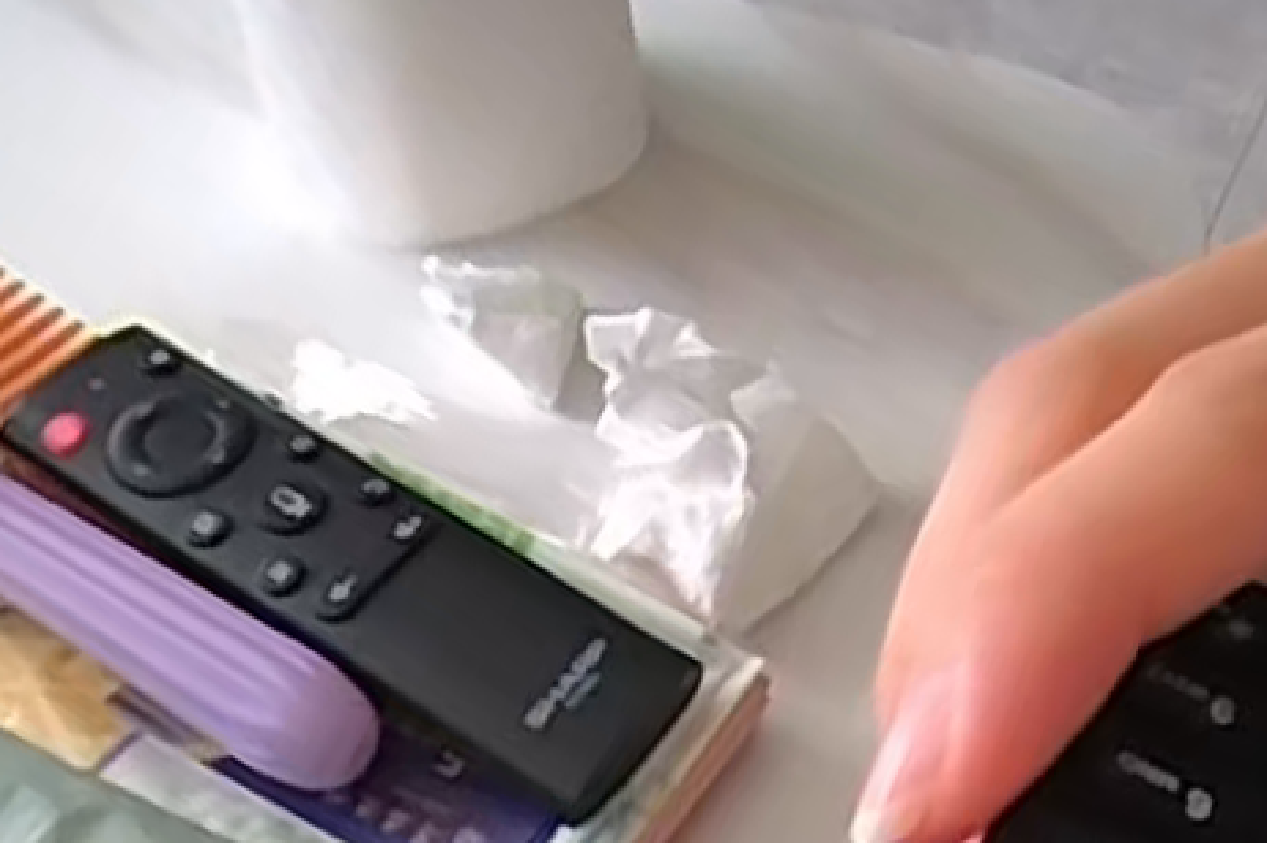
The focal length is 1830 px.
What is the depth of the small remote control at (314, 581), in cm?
36.8
